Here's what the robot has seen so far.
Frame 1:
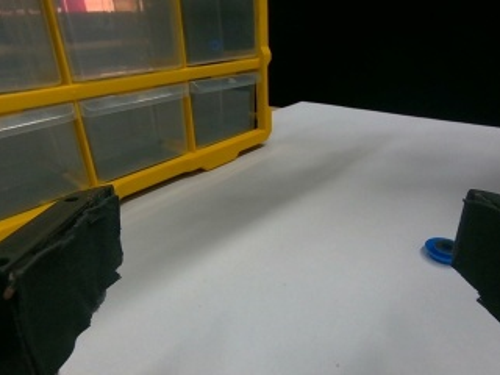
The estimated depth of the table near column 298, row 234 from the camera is 11.2 inches.
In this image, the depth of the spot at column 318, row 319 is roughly 8.0 inches.
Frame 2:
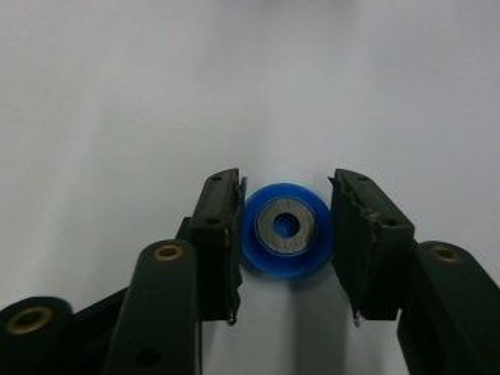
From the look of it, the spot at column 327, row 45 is 5.7 inches from the camera.
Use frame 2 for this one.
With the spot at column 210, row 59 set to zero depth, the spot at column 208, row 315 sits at -2.6 inches.
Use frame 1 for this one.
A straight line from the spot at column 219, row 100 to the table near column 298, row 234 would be 8.2 inches long.
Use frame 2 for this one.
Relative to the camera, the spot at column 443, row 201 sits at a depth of 4.5 inches.
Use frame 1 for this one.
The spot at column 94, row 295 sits 3.2 inches from the camera.
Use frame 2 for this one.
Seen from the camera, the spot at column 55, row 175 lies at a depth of 4.7 inches.
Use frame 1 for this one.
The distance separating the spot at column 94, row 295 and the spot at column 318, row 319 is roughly 6.1 inches.
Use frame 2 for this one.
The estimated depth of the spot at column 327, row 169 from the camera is 4.7 inches.
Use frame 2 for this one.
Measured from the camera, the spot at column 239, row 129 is 5.0 inches away.
